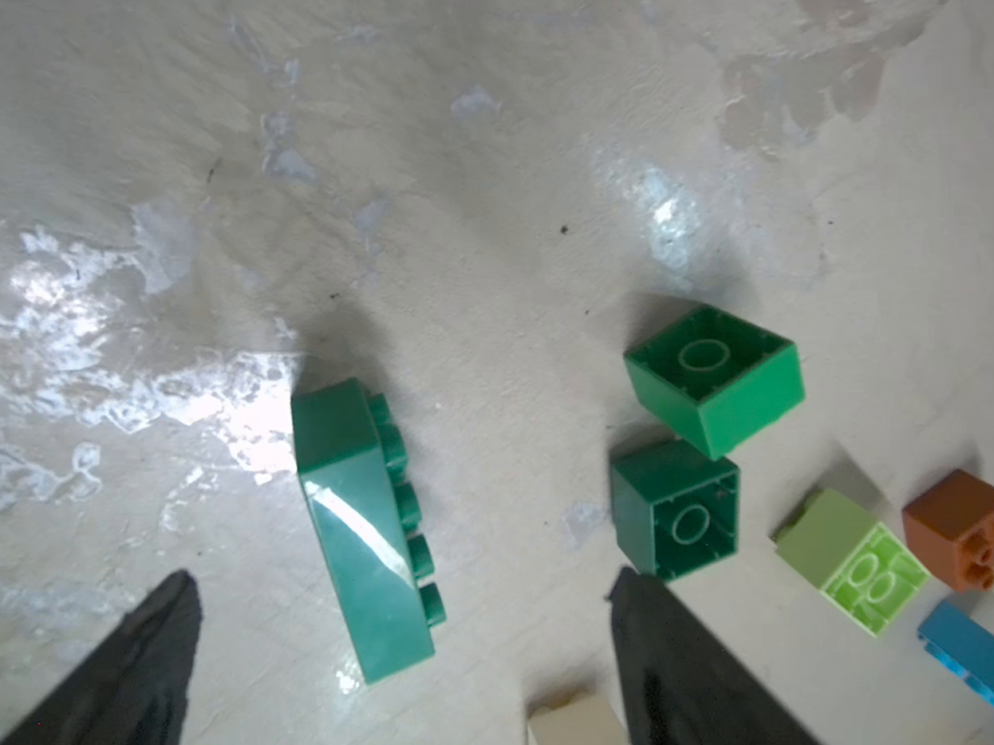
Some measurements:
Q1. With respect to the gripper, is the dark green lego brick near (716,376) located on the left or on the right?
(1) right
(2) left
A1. 1

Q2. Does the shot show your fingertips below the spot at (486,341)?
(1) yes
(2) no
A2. 1

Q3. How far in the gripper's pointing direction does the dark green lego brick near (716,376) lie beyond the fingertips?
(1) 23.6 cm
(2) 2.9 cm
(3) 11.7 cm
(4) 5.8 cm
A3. 4

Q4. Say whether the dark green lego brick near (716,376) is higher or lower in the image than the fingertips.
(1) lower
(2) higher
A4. 2

